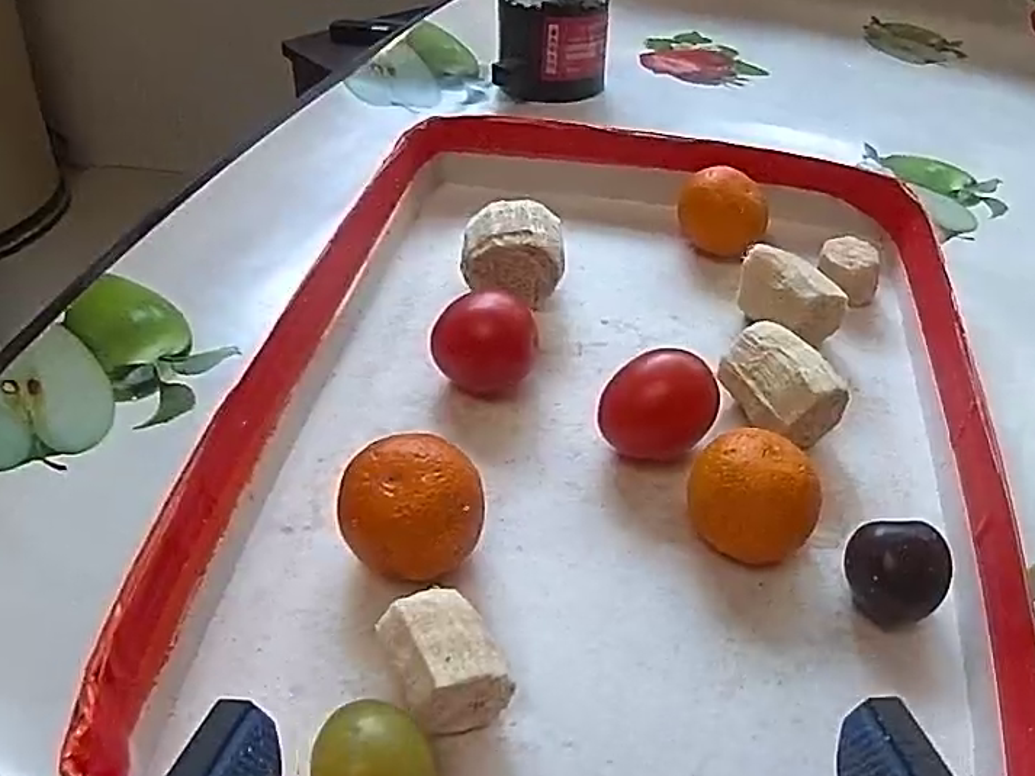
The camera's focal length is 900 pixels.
will need to grip the red tomato at <661, 402>, how wide is it
I need it in millimetres.
Answer:
33
the depth at the red tomato at <661, 402>, in millimetres?
Answer:
242
